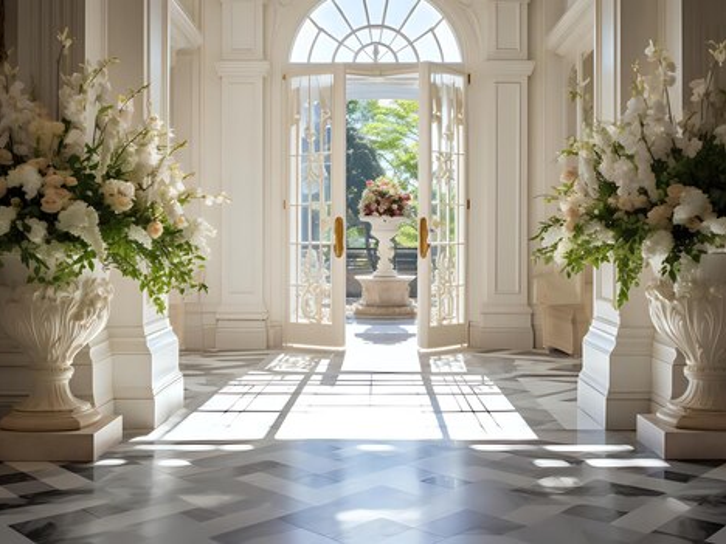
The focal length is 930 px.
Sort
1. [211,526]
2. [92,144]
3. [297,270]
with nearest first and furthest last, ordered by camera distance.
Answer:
[211,526]
[92,144]
[297,270]

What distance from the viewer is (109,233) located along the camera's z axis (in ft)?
13.0

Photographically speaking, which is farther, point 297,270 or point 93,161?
point 297,270

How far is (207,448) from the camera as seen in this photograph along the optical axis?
4.31 meters

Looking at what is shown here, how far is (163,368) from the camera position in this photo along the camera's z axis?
16.5ft

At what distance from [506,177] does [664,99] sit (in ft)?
13.6

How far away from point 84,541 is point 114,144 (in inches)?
73.9

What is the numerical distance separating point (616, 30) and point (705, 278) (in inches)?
62.0

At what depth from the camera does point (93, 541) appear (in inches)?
115

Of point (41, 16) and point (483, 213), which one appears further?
point (483, 213)

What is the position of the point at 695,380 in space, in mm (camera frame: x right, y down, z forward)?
(1482, 484, 4140)

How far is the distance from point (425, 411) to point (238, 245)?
12.2 ft

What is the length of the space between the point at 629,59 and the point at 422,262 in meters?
3.94

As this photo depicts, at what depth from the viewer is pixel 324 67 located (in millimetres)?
8730

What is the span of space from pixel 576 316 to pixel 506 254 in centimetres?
114

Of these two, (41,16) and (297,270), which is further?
(297,270)

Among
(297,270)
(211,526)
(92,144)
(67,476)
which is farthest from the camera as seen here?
(297,270)

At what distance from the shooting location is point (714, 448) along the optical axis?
404 cm

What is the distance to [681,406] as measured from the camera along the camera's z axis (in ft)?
13.8

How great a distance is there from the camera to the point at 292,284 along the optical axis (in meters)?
8.81

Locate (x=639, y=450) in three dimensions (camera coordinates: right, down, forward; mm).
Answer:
(1265, 815, 4247)

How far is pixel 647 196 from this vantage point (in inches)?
155

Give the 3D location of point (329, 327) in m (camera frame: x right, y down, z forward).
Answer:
(-0.31, 0.52, 8.64)
